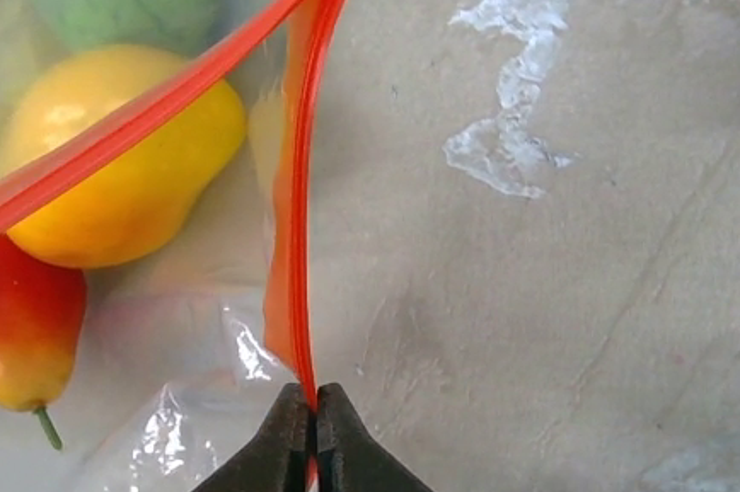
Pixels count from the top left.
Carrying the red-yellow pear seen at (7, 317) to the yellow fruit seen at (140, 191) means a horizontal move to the right in the frame.
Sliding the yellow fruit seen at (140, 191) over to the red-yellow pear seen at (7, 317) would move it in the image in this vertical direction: down.
